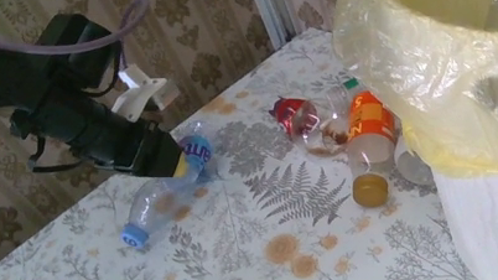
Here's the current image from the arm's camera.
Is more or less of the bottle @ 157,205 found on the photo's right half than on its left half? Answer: less
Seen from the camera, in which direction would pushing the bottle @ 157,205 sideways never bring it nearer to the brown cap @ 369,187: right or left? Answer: left
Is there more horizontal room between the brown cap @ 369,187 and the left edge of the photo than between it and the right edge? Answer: yes
